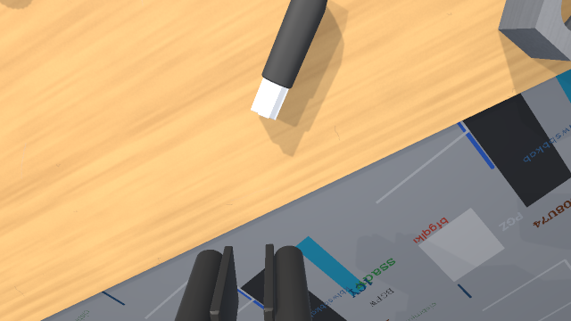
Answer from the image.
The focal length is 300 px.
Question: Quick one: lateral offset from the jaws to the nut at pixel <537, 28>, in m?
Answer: Right: 0.107 meters

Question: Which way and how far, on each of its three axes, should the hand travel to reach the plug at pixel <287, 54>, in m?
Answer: Right: 0.014 meters / up: 0.065 meters / forward: 0.049 meters

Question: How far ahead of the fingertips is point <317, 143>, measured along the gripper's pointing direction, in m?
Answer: About 0.062 meters

